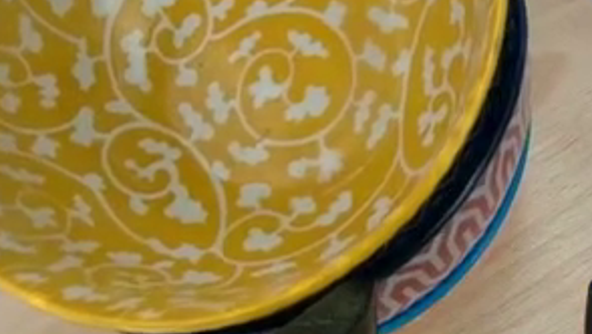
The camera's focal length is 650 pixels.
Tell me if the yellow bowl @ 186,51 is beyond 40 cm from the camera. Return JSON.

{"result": false}

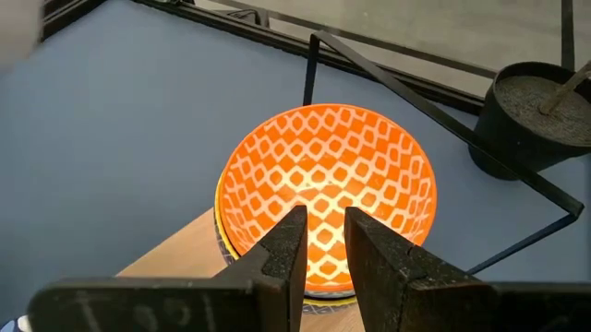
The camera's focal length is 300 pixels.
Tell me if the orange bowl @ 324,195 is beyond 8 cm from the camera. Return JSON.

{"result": true}

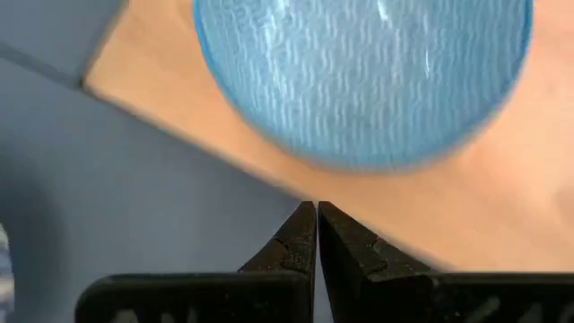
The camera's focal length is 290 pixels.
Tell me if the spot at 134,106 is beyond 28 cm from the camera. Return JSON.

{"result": false}

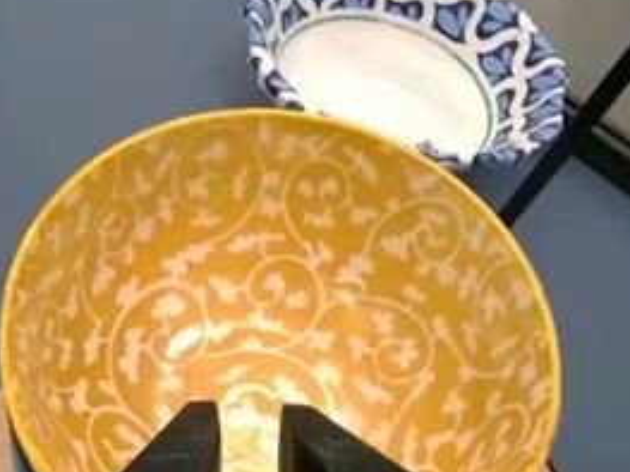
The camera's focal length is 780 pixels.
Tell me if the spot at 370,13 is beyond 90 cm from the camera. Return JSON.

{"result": false}

